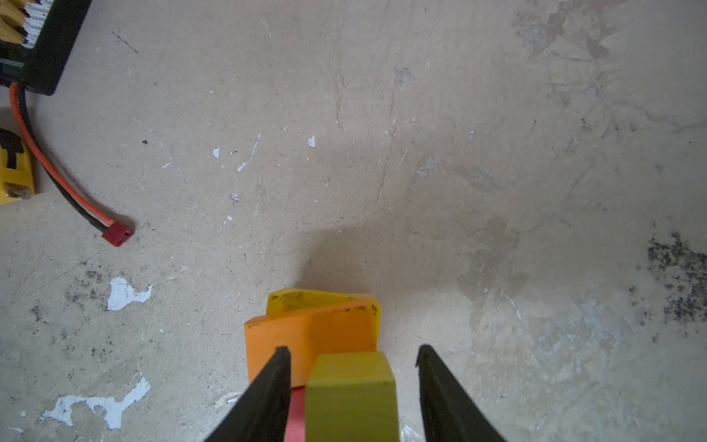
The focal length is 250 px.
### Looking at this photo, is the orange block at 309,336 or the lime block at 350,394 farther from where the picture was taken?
The orange block

